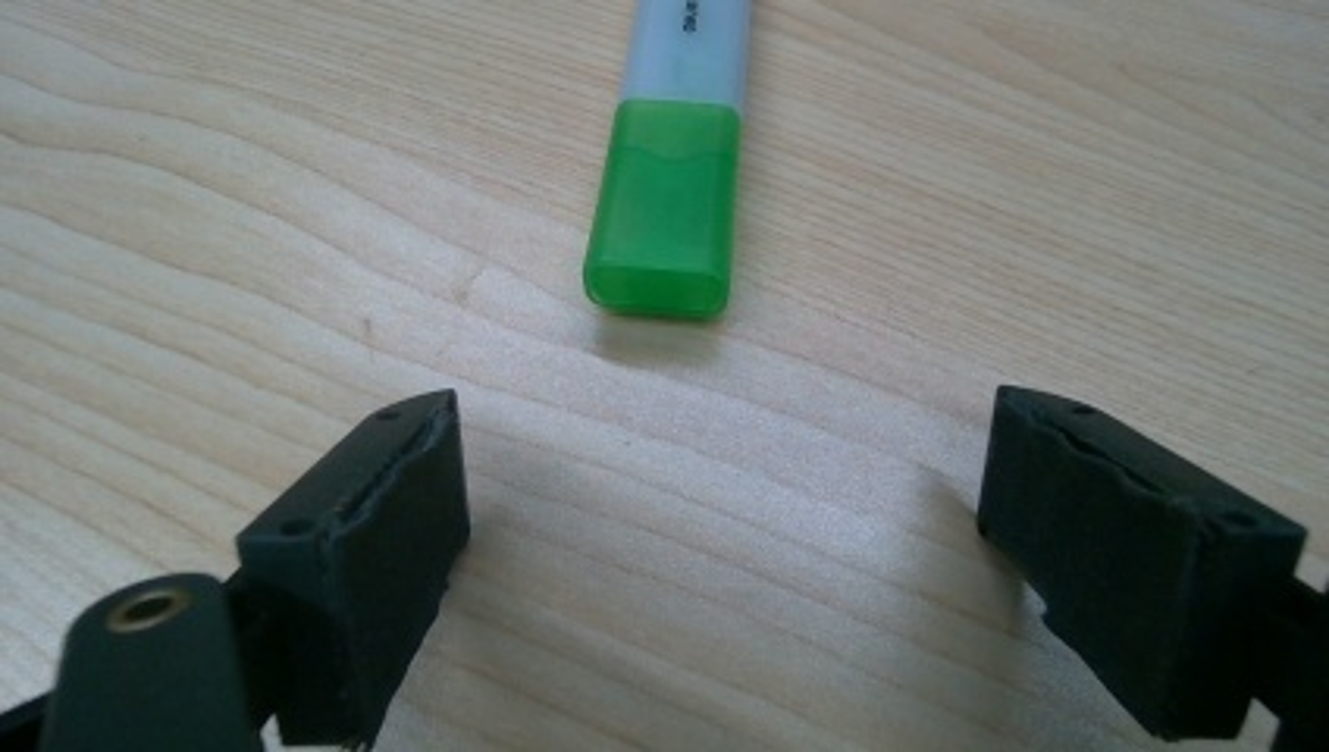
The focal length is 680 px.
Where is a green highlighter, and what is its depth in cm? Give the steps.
Pixel: (662, 230)
Opposite edges: (608, 151), (736, 161)
Size in the image = √((736 − 608)² + (161 − 151)²) = 128 px
Real size ≈ 2.3 cm
Distance from the camera = focal length × real size ÷ size in the image = 680 × 2.3 ÷ 128 = 12.2 cm
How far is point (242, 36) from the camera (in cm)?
16.2
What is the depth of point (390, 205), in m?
0.135
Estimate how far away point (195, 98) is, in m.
0.151
